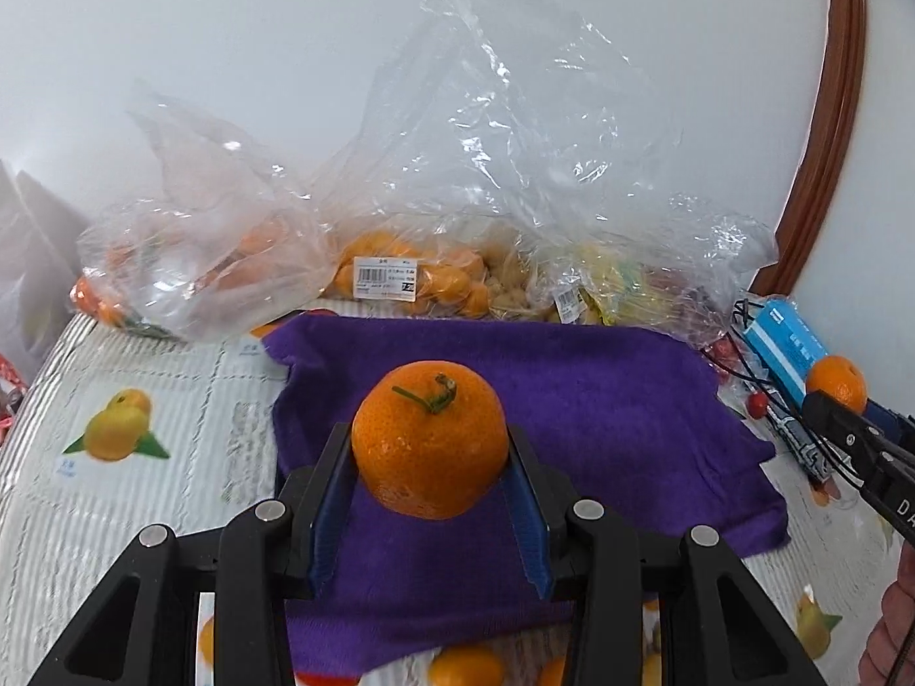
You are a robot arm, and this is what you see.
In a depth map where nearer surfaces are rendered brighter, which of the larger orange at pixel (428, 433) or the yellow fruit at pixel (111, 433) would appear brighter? the larger orange
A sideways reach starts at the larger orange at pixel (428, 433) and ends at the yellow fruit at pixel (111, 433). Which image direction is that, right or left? left
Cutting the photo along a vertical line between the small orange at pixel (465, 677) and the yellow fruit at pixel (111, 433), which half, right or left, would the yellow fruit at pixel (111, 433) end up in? left
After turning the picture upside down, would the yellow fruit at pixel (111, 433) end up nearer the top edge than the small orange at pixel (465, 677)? no
